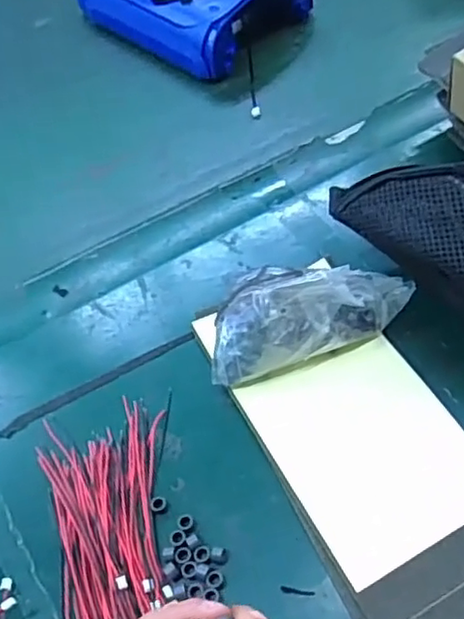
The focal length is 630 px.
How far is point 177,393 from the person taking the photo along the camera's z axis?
0.465 metres

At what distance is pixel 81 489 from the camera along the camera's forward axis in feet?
1.399

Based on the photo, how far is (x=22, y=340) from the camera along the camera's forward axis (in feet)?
1.696

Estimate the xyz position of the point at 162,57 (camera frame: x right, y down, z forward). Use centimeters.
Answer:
(-6.5, -25.7, 71.9)

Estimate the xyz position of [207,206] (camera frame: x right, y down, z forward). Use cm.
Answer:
(-1.7, -8.6, 57.6)

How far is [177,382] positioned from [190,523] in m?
0.111

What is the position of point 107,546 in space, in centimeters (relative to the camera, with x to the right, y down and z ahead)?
(-7.7, 15.1, 39.5)

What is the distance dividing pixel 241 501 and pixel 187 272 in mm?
205

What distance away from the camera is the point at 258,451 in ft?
1.392

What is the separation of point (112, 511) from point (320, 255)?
25.8 centimetres

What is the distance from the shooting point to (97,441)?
17.64 inches

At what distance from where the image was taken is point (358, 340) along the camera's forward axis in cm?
45.7

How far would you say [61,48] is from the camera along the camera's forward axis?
78.2 cm

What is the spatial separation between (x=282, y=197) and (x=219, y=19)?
205 mm

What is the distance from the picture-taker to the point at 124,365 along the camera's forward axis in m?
0.487

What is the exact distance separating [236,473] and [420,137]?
0.368m

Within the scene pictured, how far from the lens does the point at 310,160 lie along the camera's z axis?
1.942 feet

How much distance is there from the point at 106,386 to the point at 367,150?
322 millimetres
